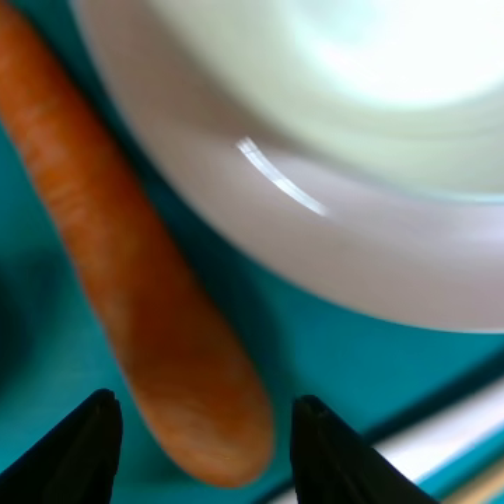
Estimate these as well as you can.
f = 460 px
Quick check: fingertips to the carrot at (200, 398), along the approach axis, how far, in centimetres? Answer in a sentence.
Moving straight along its axis, the tool tip reaches the level of the carrot at (200, 398) after 0.6 centimetres.

